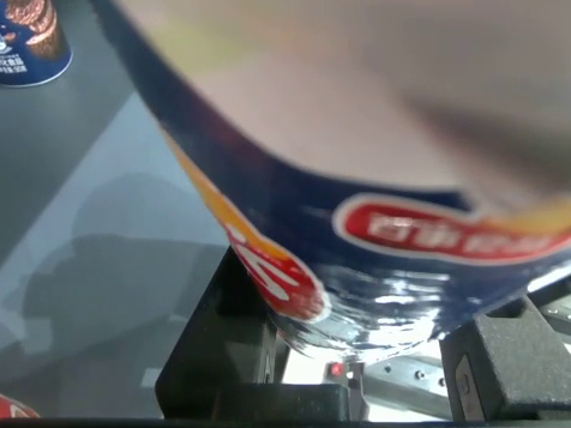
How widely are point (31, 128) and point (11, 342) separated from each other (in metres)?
0.134

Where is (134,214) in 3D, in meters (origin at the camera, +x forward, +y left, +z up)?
(0.253, 0.093, 0.000)

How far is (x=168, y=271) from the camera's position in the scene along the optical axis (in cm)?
24.0

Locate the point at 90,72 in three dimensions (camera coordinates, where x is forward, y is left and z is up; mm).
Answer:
(294, 139, 102)

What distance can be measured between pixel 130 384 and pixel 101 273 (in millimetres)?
63

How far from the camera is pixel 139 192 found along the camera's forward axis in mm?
261

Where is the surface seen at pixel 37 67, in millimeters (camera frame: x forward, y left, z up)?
(274, 164, 97)

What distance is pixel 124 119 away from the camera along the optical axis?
0.284 m

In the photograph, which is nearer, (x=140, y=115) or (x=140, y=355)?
(x=140, y=355)

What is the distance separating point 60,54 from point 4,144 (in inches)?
3.03

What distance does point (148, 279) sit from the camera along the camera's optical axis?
0.235 metres

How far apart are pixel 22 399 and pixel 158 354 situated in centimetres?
6.2

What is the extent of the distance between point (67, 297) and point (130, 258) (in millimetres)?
37

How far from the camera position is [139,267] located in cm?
23.7

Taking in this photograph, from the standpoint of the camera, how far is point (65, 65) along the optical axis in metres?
0.288

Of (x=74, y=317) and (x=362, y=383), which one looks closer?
(x=74, y=317)

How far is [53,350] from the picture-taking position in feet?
0.674

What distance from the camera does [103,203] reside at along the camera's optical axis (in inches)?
9.88

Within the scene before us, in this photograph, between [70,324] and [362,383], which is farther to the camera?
[362,383]

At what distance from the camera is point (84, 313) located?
21.8 cm

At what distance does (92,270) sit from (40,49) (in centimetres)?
15.5
